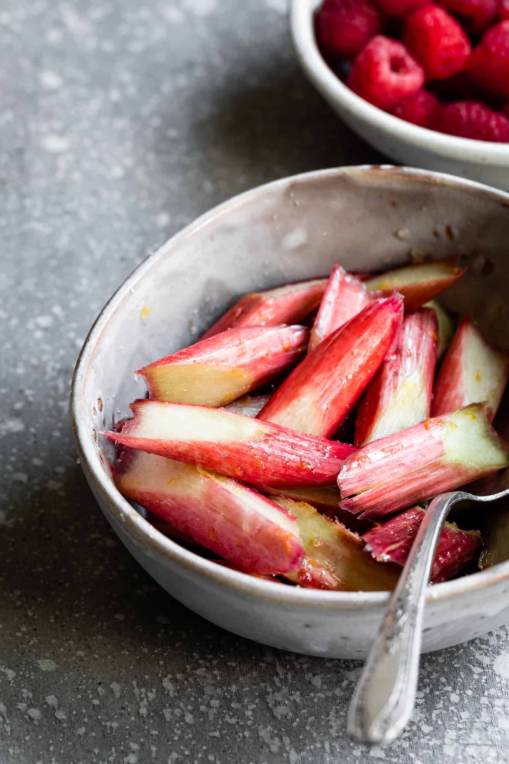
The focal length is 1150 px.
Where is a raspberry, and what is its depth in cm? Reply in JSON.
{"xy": [385, 72], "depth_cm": 38.6}
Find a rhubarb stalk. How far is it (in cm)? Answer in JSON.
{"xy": [232, 445], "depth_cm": 28.3}
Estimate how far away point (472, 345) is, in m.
0.33
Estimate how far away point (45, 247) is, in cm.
41.2
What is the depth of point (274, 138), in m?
0.45
